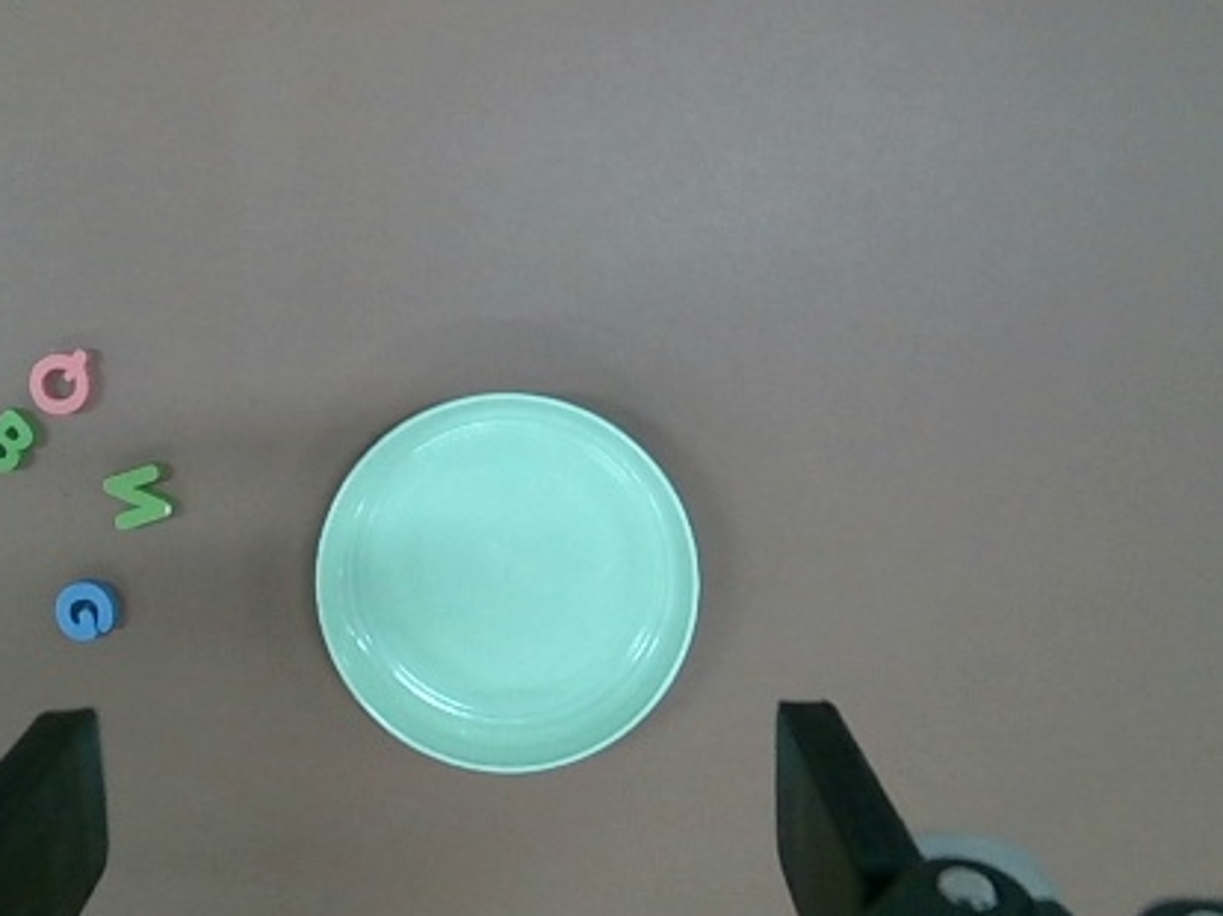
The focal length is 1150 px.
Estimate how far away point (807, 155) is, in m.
0.604
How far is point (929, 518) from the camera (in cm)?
60.7
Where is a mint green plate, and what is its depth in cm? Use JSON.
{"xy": [503, 554], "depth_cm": 61.2}
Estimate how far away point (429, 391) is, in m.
0.614
